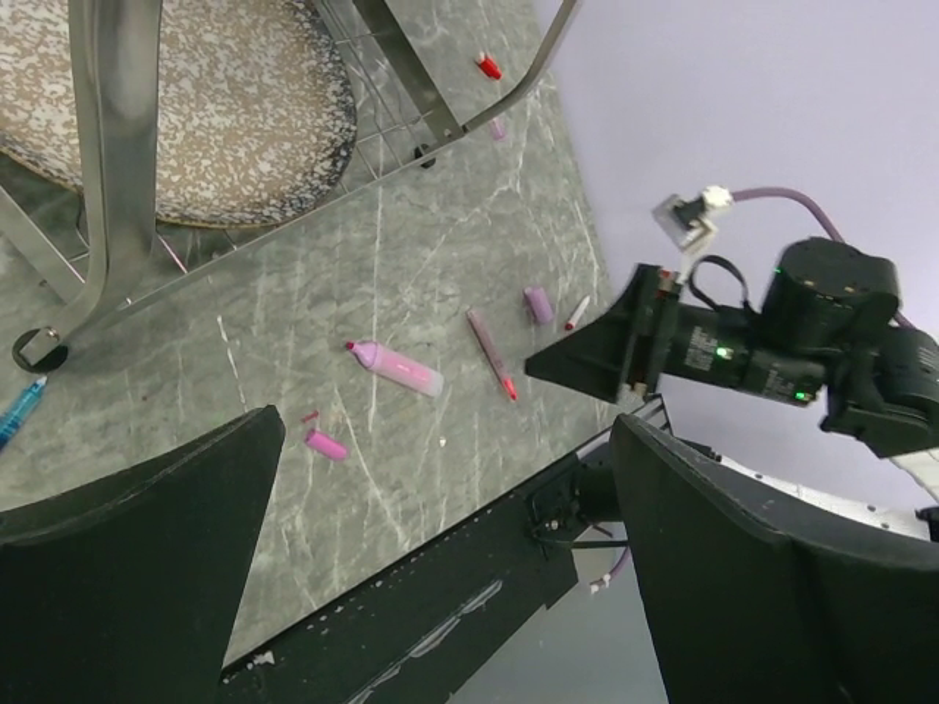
To tow the pink pen at (373,355) over to the small blue pen at (24,409), which way should the robot drag it, left or right?
=> Left
Knock the small blue pen at (24,409) into the pink pen at (373,355): which way does the pink pen at (373,355) go on camera, right or left?
=> Right
Applying a synthetic depth-of-field filter focused right near the lens, which would lose less detail, the pink pen at (373,355) or the small blue pen at (24,409)?
=> The small blue pen
